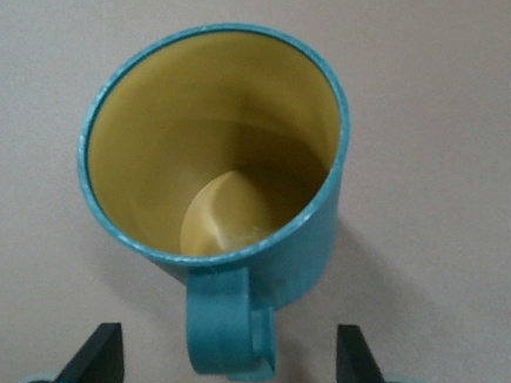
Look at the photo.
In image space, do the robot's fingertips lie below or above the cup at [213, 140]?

below

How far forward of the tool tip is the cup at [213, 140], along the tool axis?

4.7cm

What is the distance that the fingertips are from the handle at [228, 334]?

5.2cm

